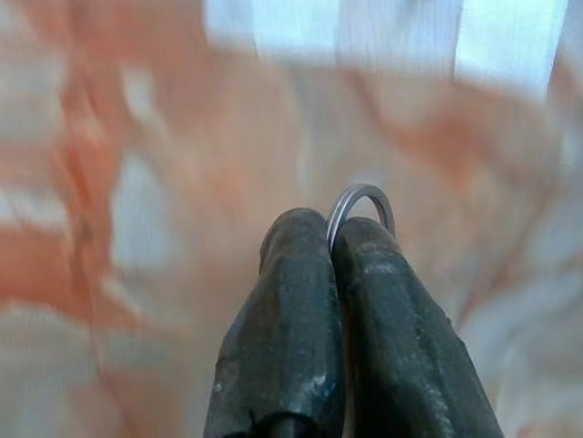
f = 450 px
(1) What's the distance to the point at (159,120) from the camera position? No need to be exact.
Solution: 12 centimetres
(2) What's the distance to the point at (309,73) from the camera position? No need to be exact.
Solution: 13 centimetres
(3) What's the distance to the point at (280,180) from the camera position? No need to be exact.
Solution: 14 centimetres
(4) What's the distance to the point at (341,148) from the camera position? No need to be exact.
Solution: 14 centimetres
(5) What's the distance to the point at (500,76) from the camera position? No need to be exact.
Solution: 14 centimetres
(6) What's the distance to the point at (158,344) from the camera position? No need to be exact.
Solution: 16 centimetres
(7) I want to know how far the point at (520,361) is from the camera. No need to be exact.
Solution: 21 centimetres
